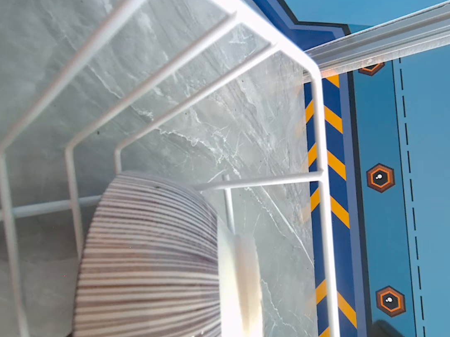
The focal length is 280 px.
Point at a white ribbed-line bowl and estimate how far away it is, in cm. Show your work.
Location: (147, 299)
Endpoints: (75, 301), (220, 301)
Size in pixels = 220 - 75 = 145 px
Actual size: about 4.6 cm
Depth = focal length * actual size / size in pixels = 280 * 4.6 / 145 = 8.9 cm
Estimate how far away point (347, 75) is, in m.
0.53
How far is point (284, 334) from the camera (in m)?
0.36
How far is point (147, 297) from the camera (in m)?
0.09
